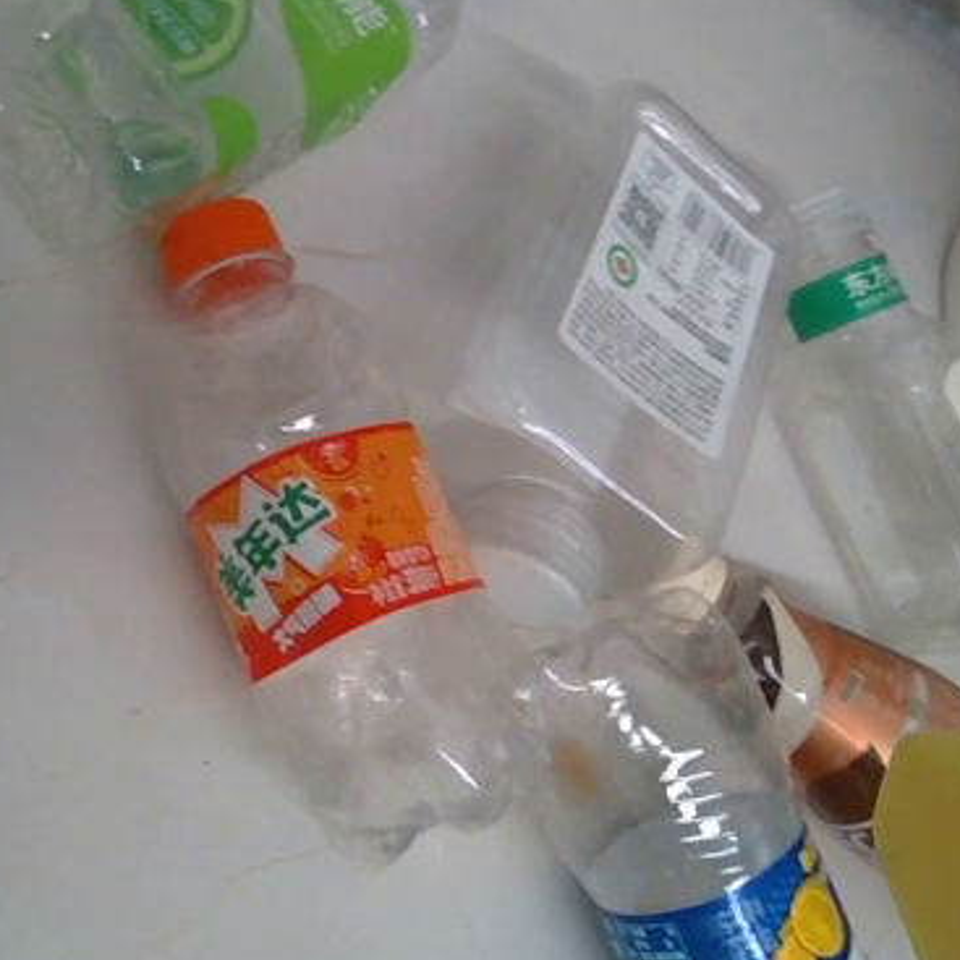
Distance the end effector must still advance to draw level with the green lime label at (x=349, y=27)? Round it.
0.20 m or so.

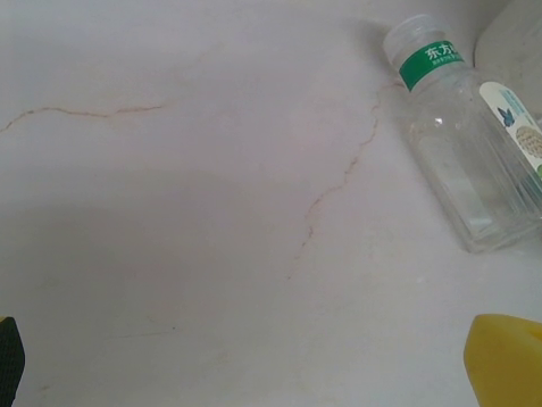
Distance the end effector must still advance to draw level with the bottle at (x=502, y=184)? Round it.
0.16 m or so.

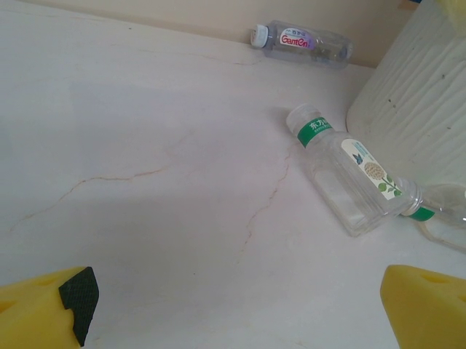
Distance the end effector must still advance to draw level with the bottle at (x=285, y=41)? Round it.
0.43 m or so.

